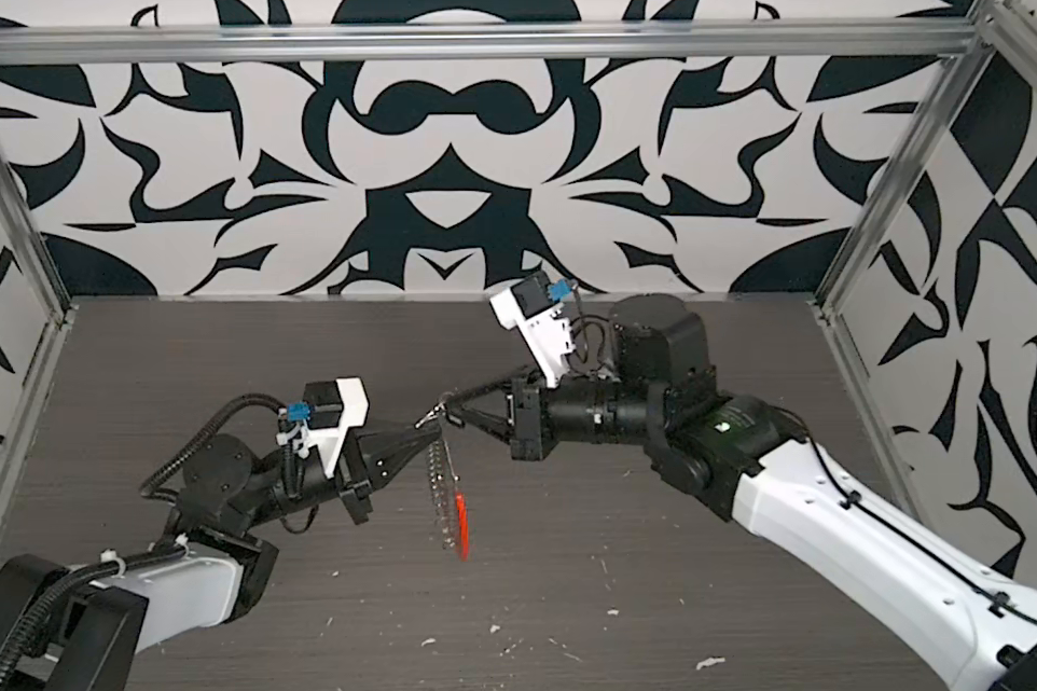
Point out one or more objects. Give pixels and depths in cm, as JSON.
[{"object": "aluminium frame back crossbar", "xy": [946, 43], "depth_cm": 96.5}]
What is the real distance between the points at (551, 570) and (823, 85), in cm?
69.3
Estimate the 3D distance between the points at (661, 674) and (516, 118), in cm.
69.9
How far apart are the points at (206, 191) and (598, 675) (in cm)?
80.3
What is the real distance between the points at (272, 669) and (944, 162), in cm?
103.1
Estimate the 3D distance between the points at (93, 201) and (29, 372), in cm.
27.8
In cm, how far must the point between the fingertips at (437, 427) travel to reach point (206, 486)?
21.6
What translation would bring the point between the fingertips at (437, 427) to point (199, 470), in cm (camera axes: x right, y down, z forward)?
-19.4, 3.0, -9.4
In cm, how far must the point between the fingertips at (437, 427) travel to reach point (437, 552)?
27.7
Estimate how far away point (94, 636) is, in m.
0.475
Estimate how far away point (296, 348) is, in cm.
124.0
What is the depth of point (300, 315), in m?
1.264
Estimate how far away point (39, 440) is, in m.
1.108
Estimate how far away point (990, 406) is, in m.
0.949
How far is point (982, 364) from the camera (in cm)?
96.2
